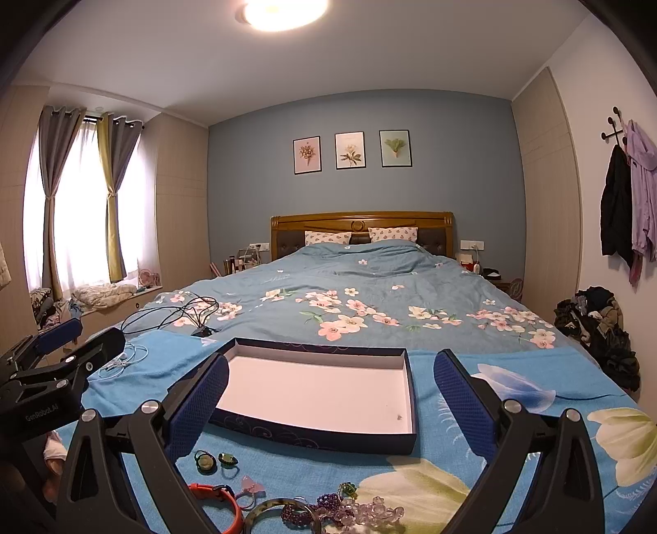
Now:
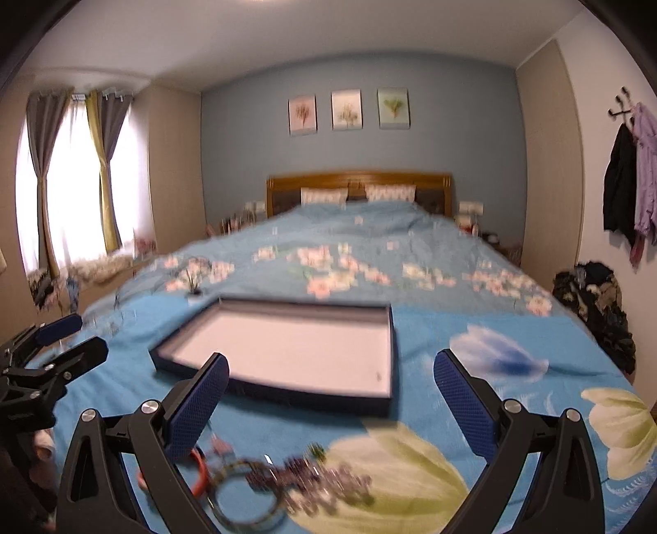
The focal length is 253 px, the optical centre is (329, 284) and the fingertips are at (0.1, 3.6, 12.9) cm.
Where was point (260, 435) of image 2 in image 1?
[290, 476]
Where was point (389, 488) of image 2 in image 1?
[419, 517]
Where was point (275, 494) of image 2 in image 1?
[310, 528]
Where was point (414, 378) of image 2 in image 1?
[433, 418]
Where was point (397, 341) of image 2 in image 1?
[413, 384]
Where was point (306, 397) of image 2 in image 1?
[333, 436]
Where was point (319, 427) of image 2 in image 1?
[347, 466]
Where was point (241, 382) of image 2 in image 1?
[265, 422]
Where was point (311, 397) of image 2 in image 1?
[337, 437]
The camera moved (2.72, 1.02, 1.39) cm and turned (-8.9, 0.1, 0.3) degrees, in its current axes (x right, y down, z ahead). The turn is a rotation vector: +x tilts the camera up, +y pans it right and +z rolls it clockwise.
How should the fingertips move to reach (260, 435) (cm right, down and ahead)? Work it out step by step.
In image 1: (290, 476)
Lens distortion: too large to triangulate
Depth by eye ≈ 19.4 cm
Right of the camera ≈ -6.3 cm
Down from the camera ≈ 13.7 cm
Offset = (right, down, depth) − fingertips = (-6.3, 13.7, 19.4) − (0.1, 3.6, 12.9) = (-6.4, 10.1, 6.5) cm
Between the fingers? no
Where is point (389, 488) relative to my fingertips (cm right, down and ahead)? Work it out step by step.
In image 1: (419, 517)
Lens distortion: too large to triangulate
Depth by eye ≈ 14.0 cm
Right of the camera ≈ 4.5 cm
Down from the camera ≈ 15.3 cm
Offset = (right, down, depth) − fingertips = (4.5, 15.3, 14.0) − (0.1, 3.6, 12.9) = (4.4, 11.7, 1.1) cm
Between the fingers? no
